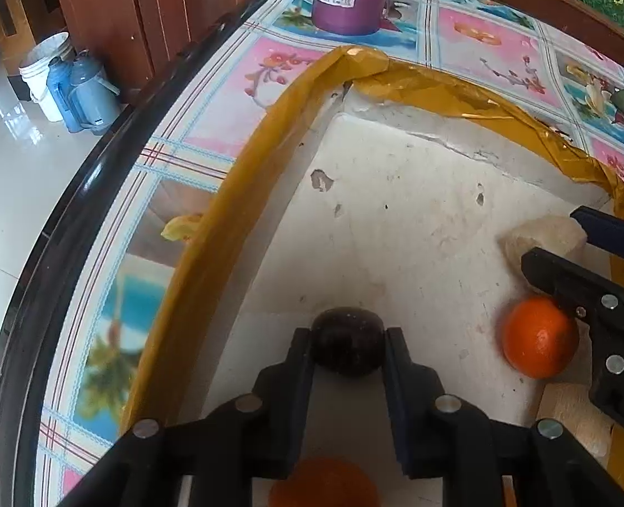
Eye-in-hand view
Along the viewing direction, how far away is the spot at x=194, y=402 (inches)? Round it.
4
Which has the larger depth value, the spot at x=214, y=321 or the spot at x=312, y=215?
spot at x=312, y=215
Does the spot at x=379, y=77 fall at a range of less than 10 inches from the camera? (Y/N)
Y
